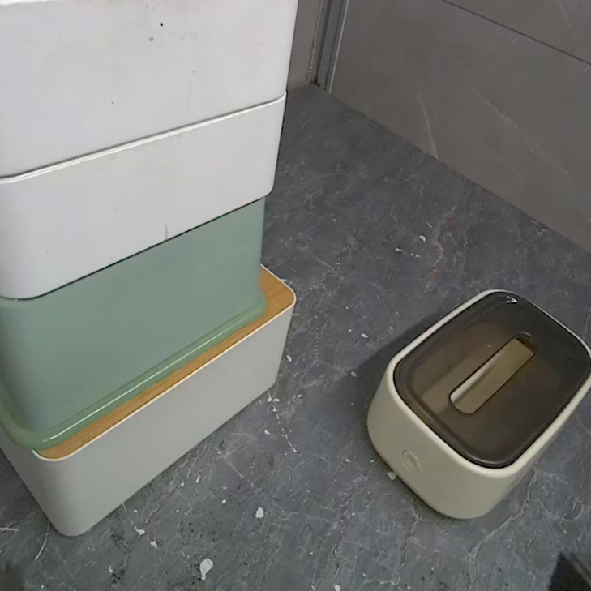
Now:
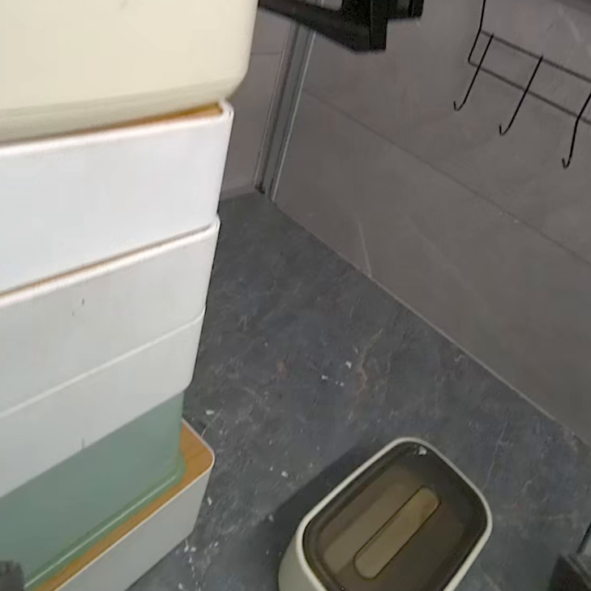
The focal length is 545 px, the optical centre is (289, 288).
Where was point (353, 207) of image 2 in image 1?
[417, 88]
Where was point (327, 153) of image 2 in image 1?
[387, 31]
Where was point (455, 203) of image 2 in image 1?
[533, 64]
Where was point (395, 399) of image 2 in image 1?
[475, 268]
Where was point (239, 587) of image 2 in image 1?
[326, 434]
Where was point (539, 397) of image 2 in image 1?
out of view
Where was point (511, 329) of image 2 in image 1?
out of view
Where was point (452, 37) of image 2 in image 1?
out of view
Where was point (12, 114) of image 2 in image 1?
out of view
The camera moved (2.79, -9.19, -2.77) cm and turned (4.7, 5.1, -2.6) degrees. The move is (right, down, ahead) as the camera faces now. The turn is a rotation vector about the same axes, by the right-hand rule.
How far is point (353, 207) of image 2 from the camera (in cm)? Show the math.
Same point in image 1: (417, 88)
Lens distortion: small, but non-square pixels can throw off triangulation
Depth by eye ≈ 96.9 cm
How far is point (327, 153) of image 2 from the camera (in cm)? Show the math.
Same point in image 1: (387, 31)
Lens distortion: small, but non-square pixels can throw off triangulation
Depth by eye ≈ 97.4 cm
